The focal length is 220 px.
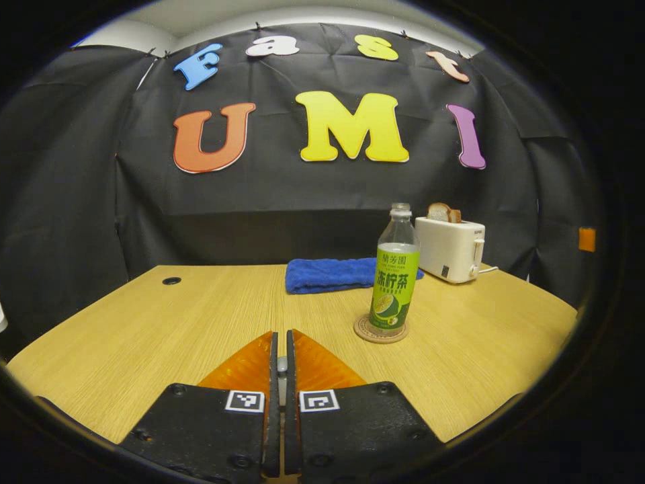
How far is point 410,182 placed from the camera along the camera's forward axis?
58.8cm

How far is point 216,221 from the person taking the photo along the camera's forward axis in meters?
0.571

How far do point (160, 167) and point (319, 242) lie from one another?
61.8cm

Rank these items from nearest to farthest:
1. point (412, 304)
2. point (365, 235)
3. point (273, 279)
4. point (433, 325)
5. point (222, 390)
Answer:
point (222, 390), point (433, 325), point (412, 304), point (273, 279), point (365, 235)

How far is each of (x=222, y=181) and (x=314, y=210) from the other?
0.964ft

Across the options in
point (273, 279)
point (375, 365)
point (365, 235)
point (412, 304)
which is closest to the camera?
point (375, 365)

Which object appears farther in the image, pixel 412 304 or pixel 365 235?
pixel 365 235

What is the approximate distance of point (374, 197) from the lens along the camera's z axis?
58.7cm

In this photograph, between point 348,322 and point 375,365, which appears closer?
point 375,365

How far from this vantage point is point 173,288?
40.3cm

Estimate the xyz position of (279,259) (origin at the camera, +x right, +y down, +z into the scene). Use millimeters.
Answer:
(-124, 56, 606)

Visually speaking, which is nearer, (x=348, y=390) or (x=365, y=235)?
(x=348, y=390)

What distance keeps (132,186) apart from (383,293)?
0.869 m

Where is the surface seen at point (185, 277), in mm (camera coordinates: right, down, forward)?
(-359, 108, 479)

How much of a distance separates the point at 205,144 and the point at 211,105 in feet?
0.692

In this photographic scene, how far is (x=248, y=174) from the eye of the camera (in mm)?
568

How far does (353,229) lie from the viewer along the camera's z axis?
1.966ft

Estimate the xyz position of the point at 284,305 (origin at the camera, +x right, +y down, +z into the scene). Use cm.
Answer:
(-6.6, 13.1, 36.9)

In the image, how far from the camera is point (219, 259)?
0.599 metres

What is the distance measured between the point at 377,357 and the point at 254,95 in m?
0.866

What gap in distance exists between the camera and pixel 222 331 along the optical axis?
26.9 centimetres

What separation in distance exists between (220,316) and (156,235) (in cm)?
51.7

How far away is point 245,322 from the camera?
303mm
